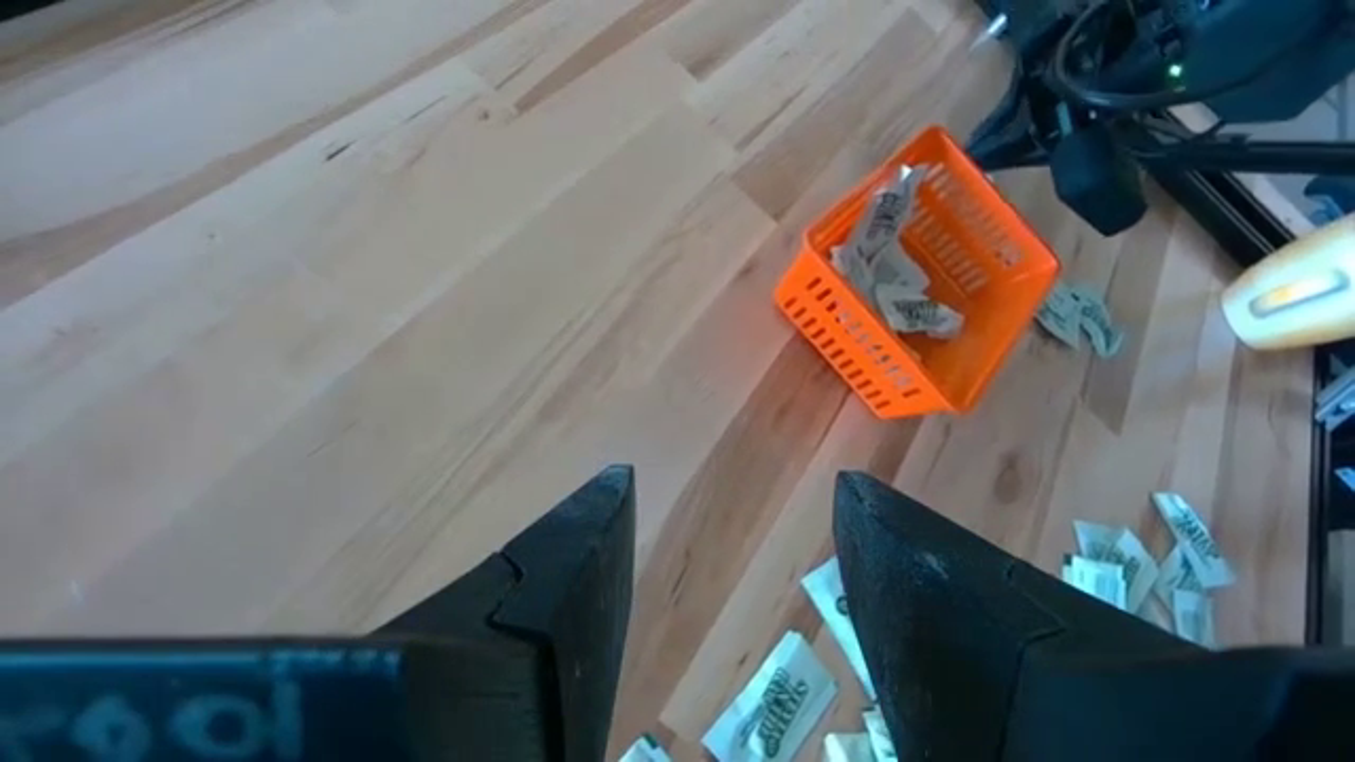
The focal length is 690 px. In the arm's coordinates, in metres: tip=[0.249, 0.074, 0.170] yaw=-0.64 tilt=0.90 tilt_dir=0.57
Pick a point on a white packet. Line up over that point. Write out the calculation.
White packet: pixel (759, 731)
Spot straight below the gripper: (516, 642)
Offset right in the image ≈ 0.103 m
Offset up in the image ≈ -0.029 m
Image right, in the arm's axes = (cos(yaw), sin(yaw)) = (cos(-0.64), sin(-0.64)) = (0.802, -0.597)
Image up, in the arm's axes = (-sin(yaw), cos(yaw)) = (0.597, 0.802)
Move = offset right × image right + offset up × image up = 0.103 × (0.802, -0.597) + (-0.029) × (0.597, 0.802) = (0.065, -0.085) m
Goal = tip + move = (0.249, 0.074) + (0.065, -0.085) = (0.314, -0.011) m
Distance to move = √(0.065² + (-0.085)²) = 0.107 m
Lined up already (within 0.02 m)? 0.107 ≥ 0.02, so no
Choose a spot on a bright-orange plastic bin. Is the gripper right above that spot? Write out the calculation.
Bright-orange plastic bin: pixel (915, 373)
Spot straight below the gripper: (516, 642)
Offset right in the image ≈ 0.161 m
Offset up in the image ≈ 0.120 m
Image right, in the arm's axes = (cos(yaw), sin(yaw)) = (cos(-0.64), sin(-0.64)) = (0.802, -0.597)
Image up, in the arm's axes = (-sin(yaw), cos(yaw)) = (0.597, 0.802)
Move = offset right × image right + offset up × image up = 0.161 × (0.802, -0.597) + 0.120 × (0.597, 0.802) = (0.201, 0.000) m
Goal = tip + move = (0.249, 0.074) + (0.201, 0.000) = (0.450, 0.074) m
Distance to move = √(0.201² + 0.000²) = 0.201 m
Lined up (within 0.02 m)? 0.201 ≥ 0.02, so no
